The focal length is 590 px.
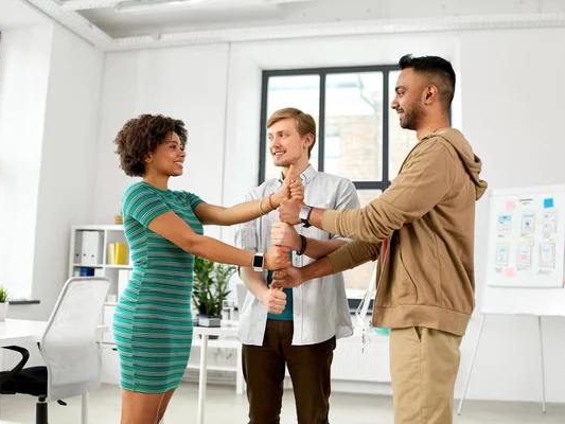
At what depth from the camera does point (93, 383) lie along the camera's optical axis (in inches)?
129

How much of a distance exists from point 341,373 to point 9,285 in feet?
10.6

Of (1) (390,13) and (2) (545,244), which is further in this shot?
(1) (390,13)

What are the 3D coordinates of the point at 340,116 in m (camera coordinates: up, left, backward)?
(1.10, -0.67, -6.74)

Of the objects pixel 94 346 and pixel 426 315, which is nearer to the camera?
pixel 426 315

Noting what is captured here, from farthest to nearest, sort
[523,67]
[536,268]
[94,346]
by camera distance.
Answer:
1. [523,67]
2. [536,268]
3. [94,346]

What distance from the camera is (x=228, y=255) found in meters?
1.99

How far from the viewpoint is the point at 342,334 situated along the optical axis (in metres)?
2.19

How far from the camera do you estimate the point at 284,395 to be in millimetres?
5195

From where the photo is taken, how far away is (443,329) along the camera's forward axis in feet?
5.53

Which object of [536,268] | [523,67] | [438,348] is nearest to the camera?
[438,348]

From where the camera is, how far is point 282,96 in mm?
6914

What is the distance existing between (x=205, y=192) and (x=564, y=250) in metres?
3.47

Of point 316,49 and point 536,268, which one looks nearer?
point 536,268

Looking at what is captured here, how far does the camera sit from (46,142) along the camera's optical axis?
572 cm

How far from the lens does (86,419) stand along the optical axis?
3279mm

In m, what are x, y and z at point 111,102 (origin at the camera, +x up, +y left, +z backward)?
(1.23, 1.90, -6.59)

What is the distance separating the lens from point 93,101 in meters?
6.49

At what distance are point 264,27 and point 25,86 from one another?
244cm

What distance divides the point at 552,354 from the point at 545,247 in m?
1.19

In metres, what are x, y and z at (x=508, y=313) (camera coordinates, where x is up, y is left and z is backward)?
(-0.83, -1.84, -4.78)

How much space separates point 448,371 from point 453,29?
4805 millimetres

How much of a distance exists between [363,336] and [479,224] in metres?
1.61
